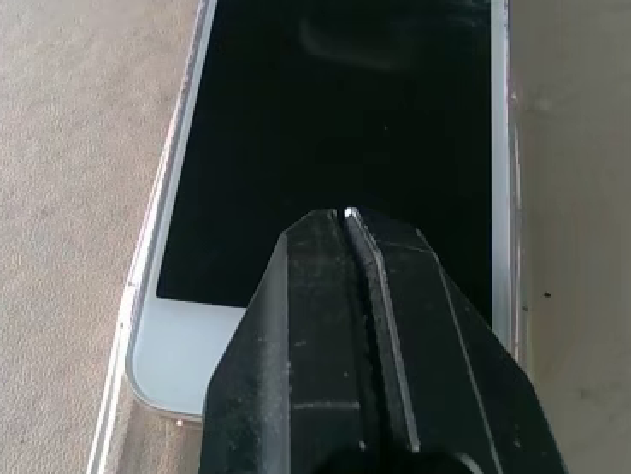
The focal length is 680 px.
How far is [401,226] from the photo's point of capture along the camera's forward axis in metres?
0.094

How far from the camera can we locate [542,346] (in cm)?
10.9

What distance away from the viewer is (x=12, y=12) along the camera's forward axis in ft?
0.472

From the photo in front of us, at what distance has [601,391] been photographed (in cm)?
10.5

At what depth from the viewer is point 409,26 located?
4.84 inches

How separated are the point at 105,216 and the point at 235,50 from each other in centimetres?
3.9

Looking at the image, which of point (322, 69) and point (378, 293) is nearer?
point (378, 293)

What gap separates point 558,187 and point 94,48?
97 mm

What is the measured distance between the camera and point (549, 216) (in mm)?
120

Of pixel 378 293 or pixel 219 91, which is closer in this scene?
pixel 378 293

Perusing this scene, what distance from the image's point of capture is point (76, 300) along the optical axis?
11.3 centimetres

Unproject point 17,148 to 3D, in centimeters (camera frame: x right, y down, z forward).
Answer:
(-5.8, -1.7, 12.8)

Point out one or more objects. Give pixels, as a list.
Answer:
- clear plastic phone case (115,466)

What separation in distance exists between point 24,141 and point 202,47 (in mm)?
40

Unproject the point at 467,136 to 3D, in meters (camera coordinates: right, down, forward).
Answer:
(0.026, -0.017, 0.115)

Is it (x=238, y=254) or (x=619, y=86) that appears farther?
(x=619, y=86)

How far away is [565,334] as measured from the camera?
4.32 inches

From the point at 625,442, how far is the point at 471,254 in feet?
0.114
